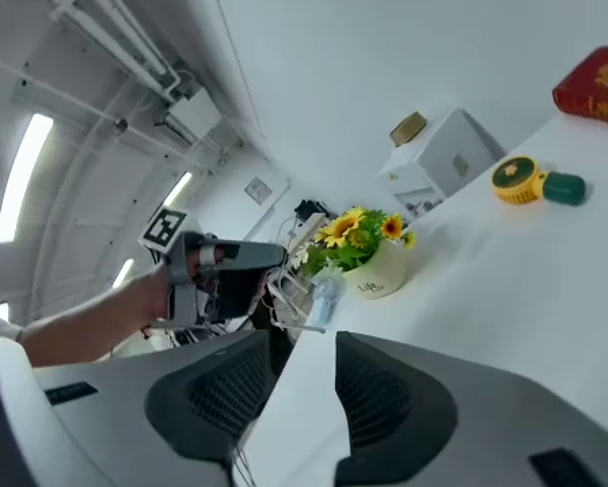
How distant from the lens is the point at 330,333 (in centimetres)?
44.3

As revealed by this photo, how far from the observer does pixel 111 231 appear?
3388 mm

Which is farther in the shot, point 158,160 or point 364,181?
point 158,160

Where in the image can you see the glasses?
(293, 295)

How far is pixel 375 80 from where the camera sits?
2.242 feet

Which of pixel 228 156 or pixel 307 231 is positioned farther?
pixel 228 156

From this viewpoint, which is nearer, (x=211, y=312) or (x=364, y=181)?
(x=211, y=312)

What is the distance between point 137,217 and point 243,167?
274.7cm

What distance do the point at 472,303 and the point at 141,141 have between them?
3.99 metres

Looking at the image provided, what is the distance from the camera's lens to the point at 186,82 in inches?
75.39

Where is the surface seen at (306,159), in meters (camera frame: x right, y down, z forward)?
(0.027, -1.071, 2.484)

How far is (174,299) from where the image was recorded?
23.1cm

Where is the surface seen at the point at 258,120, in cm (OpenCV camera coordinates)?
(-60.9, -165.0, 244.2)

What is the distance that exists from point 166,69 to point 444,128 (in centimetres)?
229.8

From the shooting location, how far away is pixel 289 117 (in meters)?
1.69

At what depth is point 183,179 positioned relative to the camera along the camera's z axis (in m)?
3.38

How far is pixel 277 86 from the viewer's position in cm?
130.2

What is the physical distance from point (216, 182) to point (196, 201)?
71.5cm
